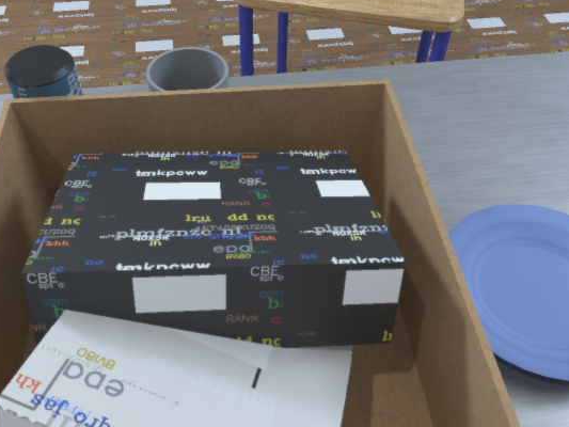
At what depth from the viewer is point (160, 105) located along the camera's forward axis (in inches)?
18.19

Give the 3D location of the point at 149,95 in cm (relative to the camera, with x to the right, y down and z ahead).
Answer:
(-10.4, -9.1, 45.4)

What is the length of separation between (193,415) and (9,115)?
0.28 m

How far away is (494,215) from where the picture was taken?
52.1cm

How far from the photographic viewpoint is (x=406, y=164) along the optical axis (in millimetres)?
430

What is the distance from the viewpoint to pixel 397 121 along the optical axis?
444 mm

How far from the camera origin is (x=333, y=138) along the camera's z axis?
50.9 cm

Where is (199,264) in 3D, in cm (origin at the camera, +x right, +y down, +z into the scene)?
(-4.7, 2.8, 32.0)

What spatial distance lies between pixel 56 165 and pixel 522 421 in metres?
0.41

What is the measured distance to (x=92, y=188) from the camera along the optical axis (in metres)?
0.39

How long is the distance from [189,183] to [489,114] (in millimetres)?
380

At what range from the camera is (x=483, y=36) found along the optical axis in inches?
73.75

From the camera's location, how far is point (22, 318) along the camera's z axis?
17.23 inches

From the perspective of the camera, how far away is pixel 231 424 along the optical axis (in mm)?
302

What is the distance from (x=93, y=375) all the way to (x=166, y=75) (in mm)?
335

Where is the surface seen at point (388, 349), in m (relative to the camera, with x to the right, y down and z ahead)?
(0.079, 0.103, 0.445)

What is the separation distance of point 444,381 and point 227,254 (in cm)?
16.7

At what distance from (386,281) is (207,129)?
0.725ft
